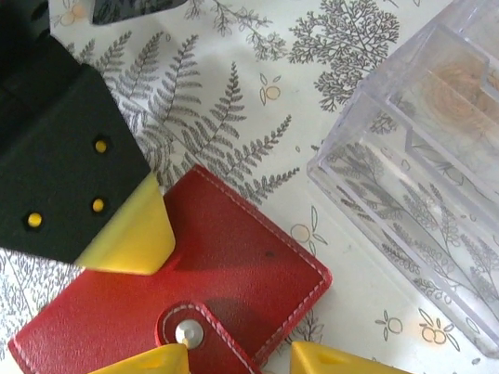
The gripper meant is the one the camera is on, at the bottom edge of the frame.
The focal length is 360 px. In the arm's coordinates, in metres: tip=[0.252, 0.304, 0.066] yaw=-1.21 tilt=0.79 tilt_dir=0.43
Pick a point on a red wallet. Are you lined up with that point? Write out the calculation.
Red wallet: at (237, 276)
Going straight down, the gripper lands at: (245, 359)
Error right in the image ≈ -0.002 m
Error up in the image ≈ 0.029 m
Image right, in the arm's axes = (cos(yaw), sin(yaw)) = (cos(-1.21), sin(-1.21)) = (0.353, -0.936)
Image up, in the arm's axes = (-sin(yaw), cos(yaw)) = (0.936, 0.353)
Move = error right × image right + error up × image up = -0.002 × (0.353, -0.936) + 0.029 × (0.936, 0.353) = (0.026, 0.012) m
New position = tip + move = (0.252, 0.304) + (0.026, 0.012) = (0.278, 0.316) m
Length of the move = √(0.026² + 0.012²) = 0.029 m
Lined up (within 0.02 m)? 0.029 ≥ 0.02, so no
